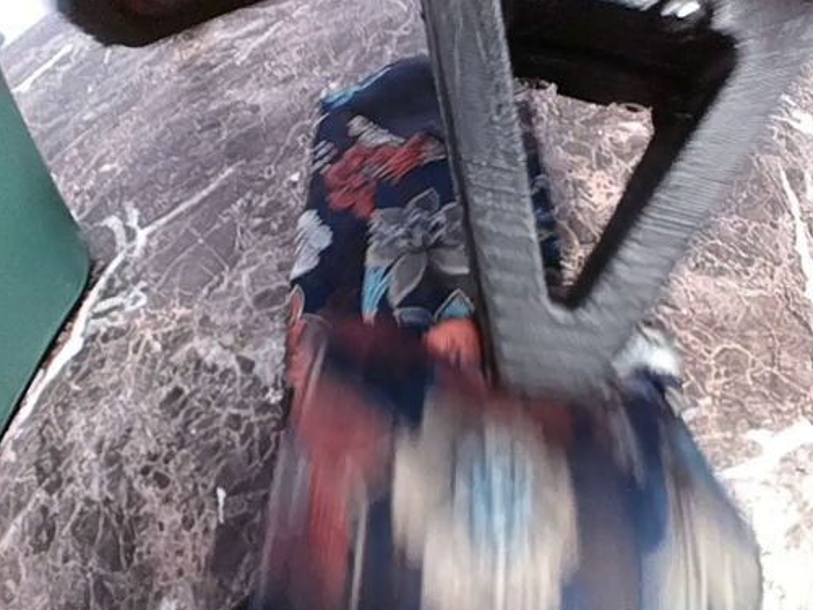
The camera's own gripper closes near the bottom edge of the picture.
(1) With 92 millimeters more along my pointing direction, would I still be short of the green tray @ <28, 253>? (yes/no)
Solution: no
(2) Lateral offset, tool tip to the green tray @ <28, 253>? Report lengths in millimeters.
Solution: 129 millimeters to the left, approximately.
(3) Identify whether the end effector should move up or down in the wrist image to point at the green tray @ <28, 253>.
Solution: Shift up, then it points at the green tray @ <28, 253>.
